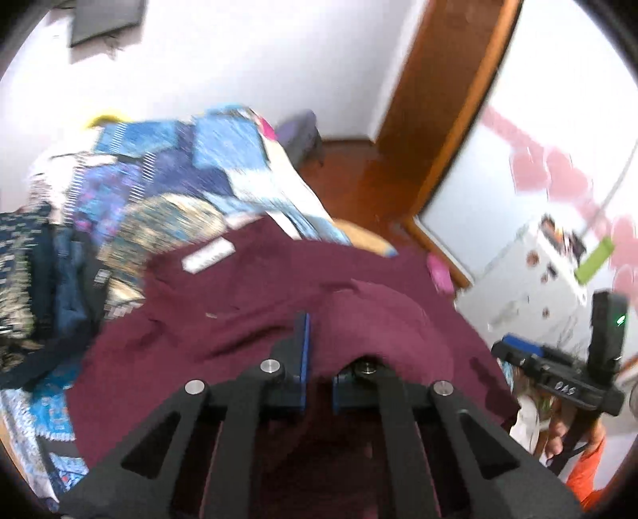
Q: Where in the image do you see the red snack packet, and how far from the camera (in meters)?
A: not in frame
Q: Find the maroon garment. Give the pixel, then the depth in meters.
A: (x=247, y=304), 0.253 m
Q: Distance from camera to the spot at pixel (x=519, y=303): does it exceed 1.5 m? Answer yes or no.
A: no
